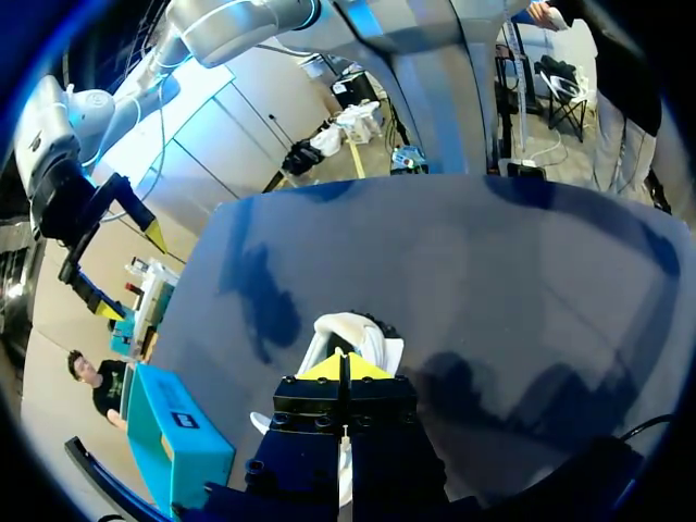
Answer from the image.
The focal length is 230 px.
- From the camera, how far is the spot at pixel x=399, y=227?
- I'd say 38.6 cm.
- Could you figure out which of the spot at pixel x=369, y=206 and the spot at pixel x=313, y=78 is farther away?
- The spot at pixel x=313, y=78 is deeper.
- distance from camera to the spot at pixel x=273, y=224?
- Roughly 57.3 cm from the viewpoint.
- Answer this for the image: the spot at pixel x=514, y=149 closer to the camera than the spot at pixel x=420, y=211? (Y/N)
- N
